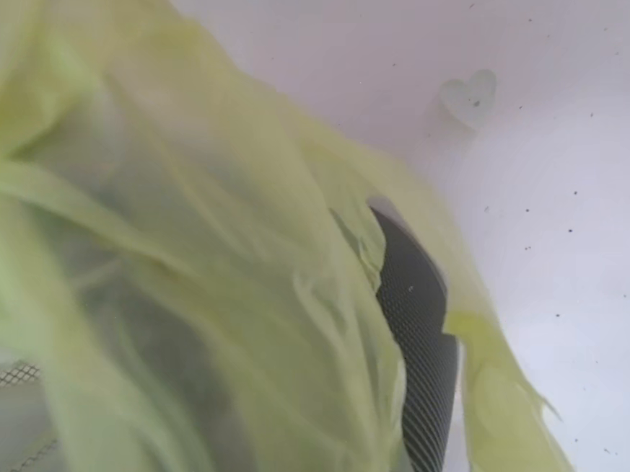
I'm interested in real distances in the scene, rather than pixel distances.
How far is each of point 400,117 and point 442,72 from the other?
0.037 metres

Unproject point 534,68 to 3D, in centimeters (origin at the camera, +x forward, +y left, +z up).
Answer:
(27.1, -12.7, 9.0)

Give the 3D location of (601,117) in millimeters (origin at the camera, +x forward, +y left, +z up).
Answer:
(254, -156, 60)

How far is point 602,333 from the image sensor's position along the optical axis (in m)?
0.256

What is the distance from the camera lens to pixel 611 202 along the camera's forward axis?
0.828ft

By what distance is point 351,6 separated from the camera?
12.98 inches

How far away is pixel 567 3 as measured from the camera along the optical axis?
26.2 centimetres

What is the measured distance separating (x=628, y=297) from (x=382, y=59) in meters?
0.197

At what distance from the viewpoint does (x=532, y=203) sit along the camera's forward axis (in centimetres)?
27.2

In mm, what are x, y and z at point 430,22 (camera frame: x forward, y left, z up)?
(302, -74, 127)

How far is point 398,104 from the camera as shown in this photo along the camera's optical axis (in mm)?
313

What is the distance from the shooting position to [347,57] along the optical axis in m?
0.332

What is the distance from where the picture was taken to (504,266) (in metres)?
0.281

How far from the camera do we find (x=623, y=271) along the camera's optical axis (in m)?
0.250

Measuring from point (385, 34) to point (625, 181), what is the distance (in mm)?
168
